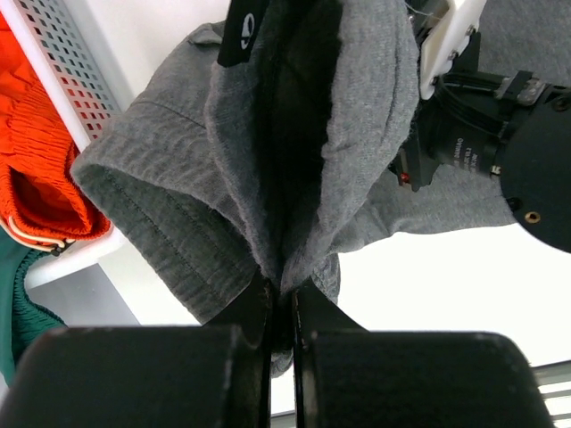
Is the gap between the camera and pixel (194, 170) smaller than 0.22 m?
[A] Yes
[B] No

[A] Yes

Depth estimate for pixel (121, 205), please.
[A] 0.15 m
[B] 0.32 m

[A] 0.15 m

Judge whether pixel (137, 304) lies more than 0.35 m away from the camera.
[A] Yes
[B] No

[A] Yes

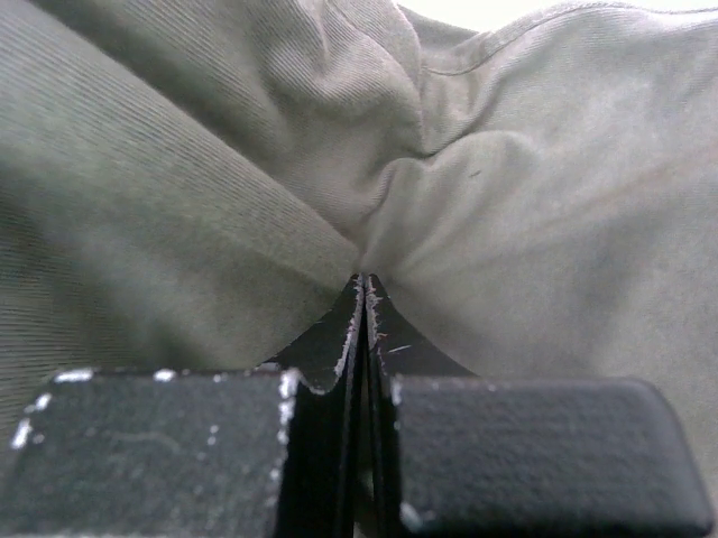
Is the gap between the camera and pixel (319, 149) smaller than 0.09 m?
[A] Yes
[B] No

[B] No

Depth estimate for pixel (626, 202), please.
[A] 0.16 m
[B] 0.28 m
[C] 0.09 m

[A] 0.16 m

Judge whether pixel (441, 288) lies more than 0.4 m away from the camera.
[A] No
[B] Yes

[A] No

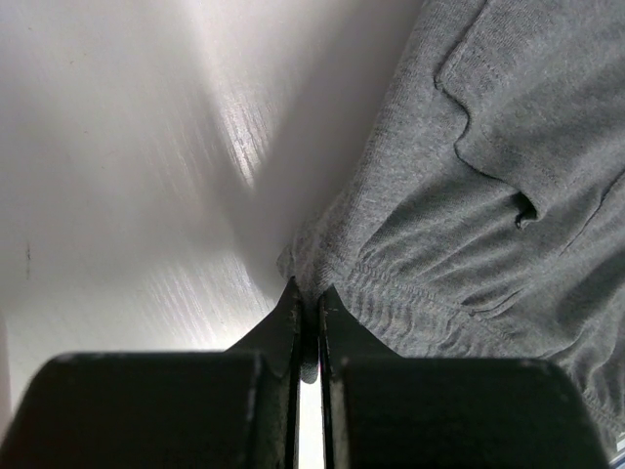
Is the gap between the camera and pixel (209, 334) smaller than 0.32 m?
[A] No
[B] Yes

[B] Yes

Depth estimate for pixel (353, 138), please.
[A] 0.76 m
[B] 0.36 m
[C] 0.17 m

[C] 0.17 m

Judge whether pixel (189, 193) lies more than 0.09 m away from the camera.
[A] No
[B] Yes

[B] Yes

